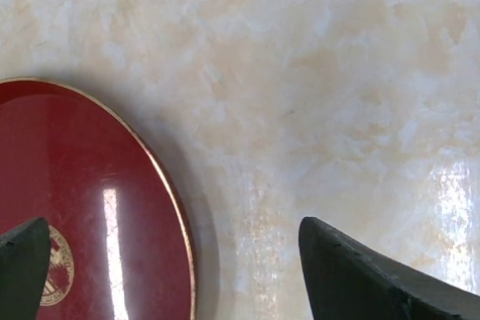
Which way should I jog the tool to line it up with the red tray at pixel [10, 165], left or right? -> left
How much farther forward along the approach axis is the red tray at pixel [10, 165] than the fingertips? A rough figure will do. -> Roughly 16 cm ahead of the tips.
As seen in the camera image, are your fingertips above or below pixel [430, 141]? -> In the camera image, the fingertips are below pixel [430, 141].
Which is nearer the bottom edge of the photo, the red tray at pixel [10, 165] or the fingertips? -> The fingertips are nearer the bottom of the photo than the red tray at pixel [10, 165].
